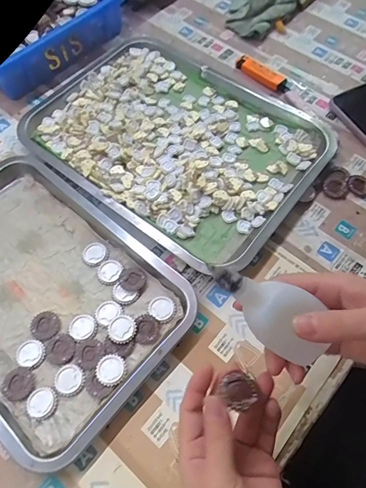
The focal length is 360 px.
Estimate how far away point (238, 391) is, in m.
0.248
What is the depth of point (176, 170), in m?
0.451
